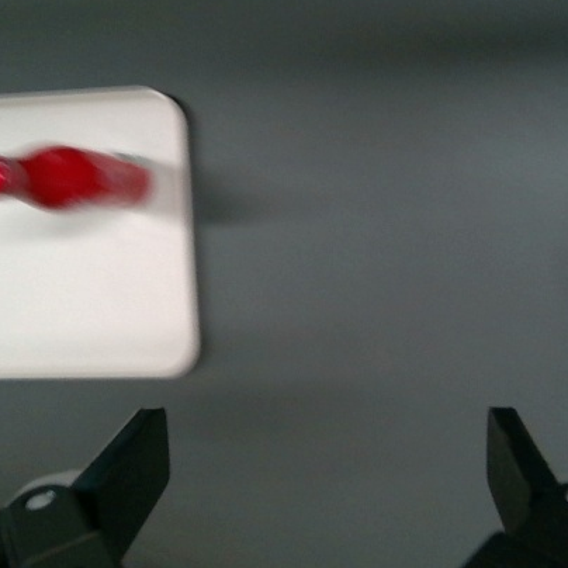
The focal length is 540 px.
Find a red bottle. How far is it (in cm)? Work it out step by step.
Position in the image: (59, 176)
Edges: (51, 146), (51, 208)
Apparent span = 208 − 146 = 62 px
Real span ≈ 4.0 cm
Depth = focal length × real span / apparent span = 540 × 4.0 / 62 = 34.8 cm
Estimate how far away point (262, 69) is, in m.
0.49
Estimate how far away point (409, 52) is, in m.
0.48
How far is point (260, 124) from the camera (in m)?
0.49
